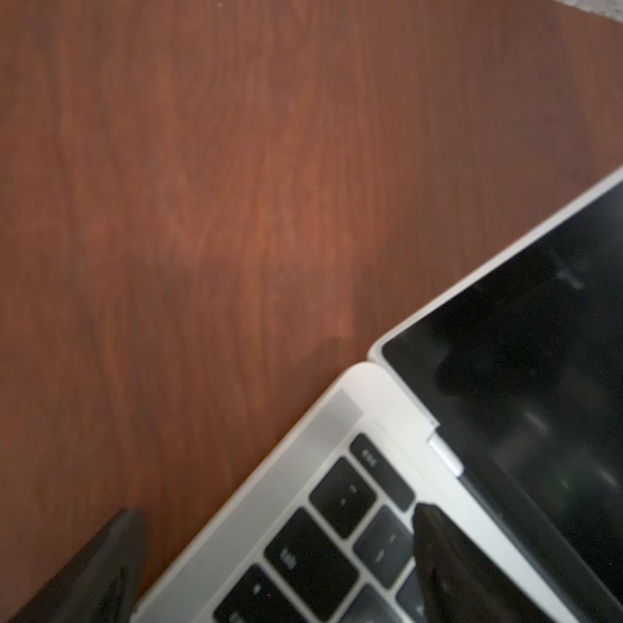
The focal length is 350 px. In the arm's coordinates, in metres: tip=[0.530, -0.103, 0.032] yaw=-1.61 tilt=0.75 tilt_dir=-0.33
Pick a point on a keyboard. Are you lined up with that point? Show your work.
Keyboard: at (314, 556)
Spot straight below the gripper: (272, 501)
Error right in the picture ≈ 0.014 m
Error up in the picture ≈ -0.015 m
Picture right, in the arm's axes = (cos(yaw), sin(yaw)) = (cos(-1.61), sin(-1.61)) = (-0.039, -0.999)
Picture up, in the arm's axes = (-sin(yaw), cos(yaw)) = (0.999, -0.039)
Move = error right × picture right + error up × picture up = 0.014 × (-0.039, -0.999) + (-0.015) × (0.999, -0.039) = (-0.016, -0.013) m
Goal = tip + move = (0.530, -0.103) + (-0.016, -0.013) = (0.514, -0.116) m
Length of the move = √((-0.016)² + (-0.013)²) = 0.021 m
Lined up (within 0.02 m)? 0.021 ≥ 0.02, so no
